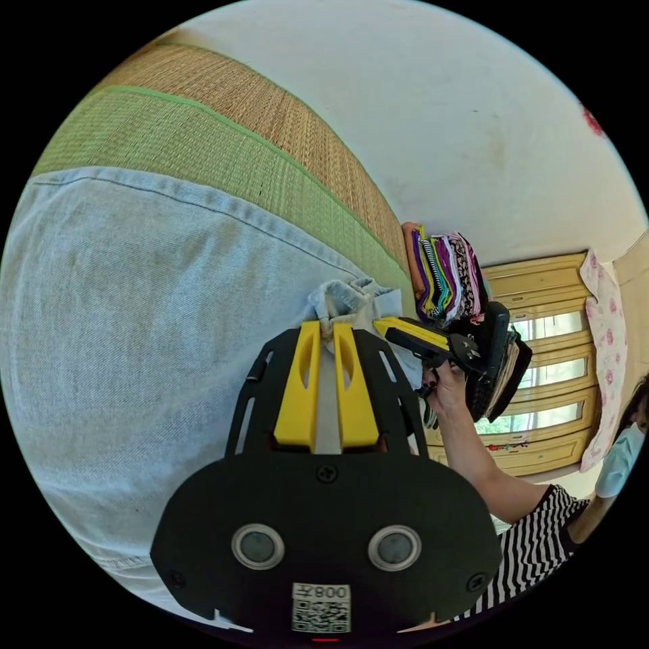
**For this image, determine the depth of pixel (x=222, y=309). Report lengths in cm.**
12.1

**Need the closer of pixel (x=399, y=167) and pixel (x=276, y=411) to the camera.**
pixel (x=276, y=411)

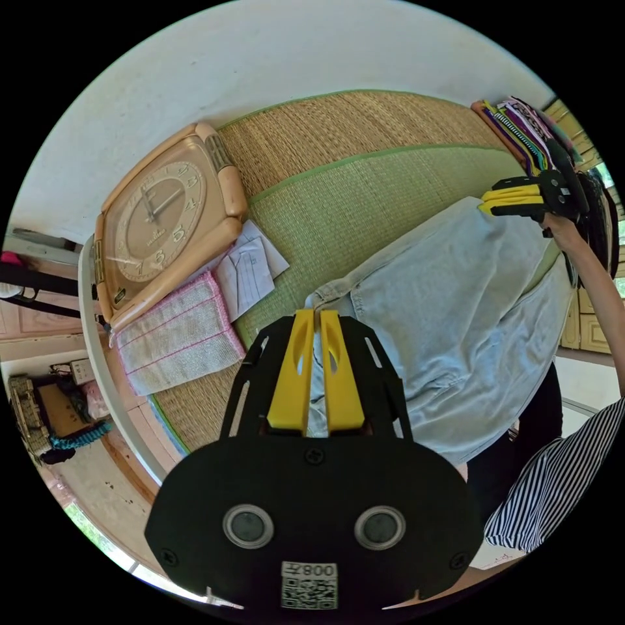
**For this image, determine the depth of pixel (x=452, y=443). Report lengths in cm.**
24.0

**Need the closer of pixel (x=201, y=418) and pixel (x=348, y=452) to the camera.**
pixel (x=348, y=452)

